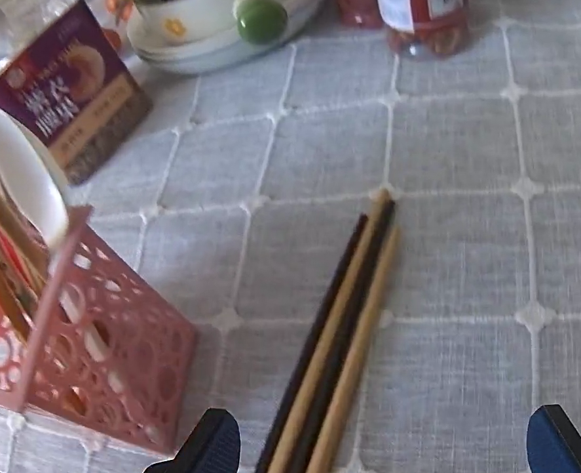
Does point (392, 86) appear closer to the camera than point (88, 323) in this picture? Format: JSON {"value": false}
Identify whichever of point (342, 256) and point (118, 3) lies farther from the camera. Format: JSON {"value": "point (118, 3)"}
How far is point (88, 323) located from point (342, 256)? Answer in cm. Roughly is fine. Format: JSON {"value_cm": 12}
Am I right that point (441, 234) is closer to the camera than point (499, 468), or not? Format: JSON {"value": false}
